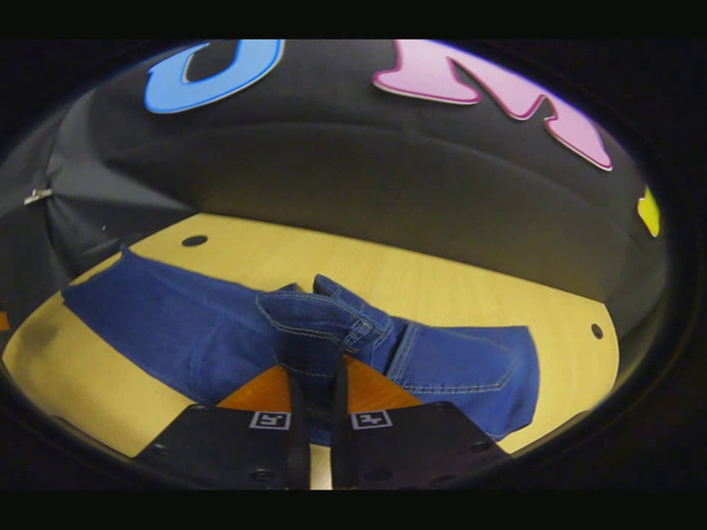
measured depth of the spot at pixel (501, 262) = 34.2 cm
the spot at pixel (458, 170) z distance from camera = 25.1 cm
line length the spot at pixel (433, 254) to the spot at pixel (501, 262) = 14.6 cm
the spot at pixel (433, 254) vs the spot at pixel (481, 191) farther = the spot at pixel (433, 254)
